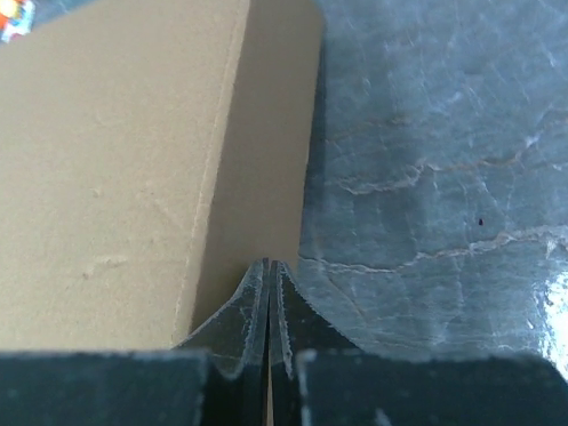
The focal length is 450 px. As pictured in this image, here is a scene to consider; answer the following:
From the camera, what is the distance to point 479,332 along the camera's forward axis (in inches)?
7.73

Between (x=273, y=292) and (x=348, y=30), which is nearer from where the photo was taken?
(x=273, y=292)

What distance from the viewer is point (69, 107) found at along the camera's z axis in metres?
0.19

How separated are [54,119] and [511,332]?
0.22 m

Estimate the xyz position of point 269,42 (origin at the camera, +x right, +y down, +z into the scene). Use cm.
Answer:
(-0.6, -6.6, 17.2)

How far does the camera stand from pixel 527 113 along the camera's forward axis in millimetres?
195

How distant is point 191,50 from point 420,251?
134 millimetres

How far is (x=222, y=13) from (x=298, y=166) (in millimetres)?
68

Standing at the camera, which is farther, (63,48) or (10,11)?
(10,11)

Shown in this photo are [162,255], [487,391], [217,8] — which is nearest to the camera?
[487,391]

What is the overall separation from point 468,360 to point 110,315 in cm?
12.8

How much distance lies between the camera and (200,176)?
140 mm

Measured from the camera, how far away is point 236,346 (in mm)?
79

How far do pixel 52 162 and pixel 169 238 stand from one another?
0.08 m

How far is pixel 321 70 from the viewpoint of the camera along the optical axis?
240 mm

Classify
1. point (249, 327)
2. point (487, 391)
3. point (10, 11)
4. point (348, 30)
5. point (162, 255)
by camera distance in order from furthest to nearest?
point (10, 11), point (348, 30), point (162, 255), point (249, 327), point (487, 391)

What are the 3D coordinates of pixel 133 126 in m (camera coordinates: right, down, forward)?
(-0.056, -0.032, 0.164)

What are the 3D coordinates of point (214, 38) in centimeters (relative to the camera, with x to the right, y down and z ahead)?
(-2.5, -6.4, 16.1)

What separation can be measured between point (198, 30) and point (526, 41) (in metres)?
0.14

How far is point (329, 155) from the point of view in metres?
0.23

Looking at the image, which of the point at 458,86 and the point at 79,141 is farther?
the point at 458,86

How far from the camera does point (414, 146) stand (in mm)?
215

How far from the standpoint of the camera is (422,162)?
213mm
